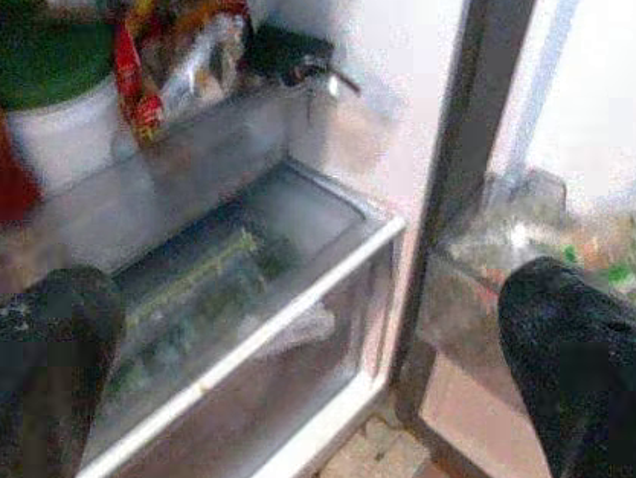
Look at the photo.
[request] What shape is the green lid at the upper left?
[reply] Round
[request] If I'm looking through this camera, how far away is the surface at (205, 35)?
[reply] ~44.0 cm
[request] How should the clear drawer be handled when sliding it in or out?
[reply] Hold it by its front edge and slide it gently and straight so it doesn't jam or crack.
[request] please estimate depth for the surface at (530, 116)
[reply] ~42.6 cm
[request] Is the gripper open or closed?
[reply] Open
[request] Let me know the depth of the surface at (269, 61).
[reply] ~48.6 cm
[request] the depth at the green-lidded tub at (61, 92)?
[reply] ~38.9 cm
